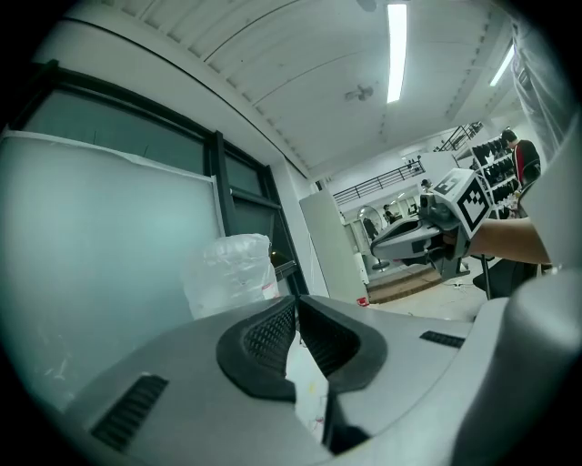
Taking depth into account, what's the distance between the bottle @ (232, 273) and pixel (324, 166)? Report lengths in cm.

305.8

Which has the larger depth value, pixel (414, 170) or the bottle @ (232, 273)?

pixel (414, 170)

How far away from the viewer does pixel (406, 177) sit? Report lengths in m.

5.075

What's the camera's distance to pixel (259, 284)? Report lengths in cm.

34.7

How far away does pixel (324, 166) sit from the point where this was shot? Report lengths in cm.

282.1

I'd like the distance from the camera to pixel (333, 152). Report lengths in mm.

2542

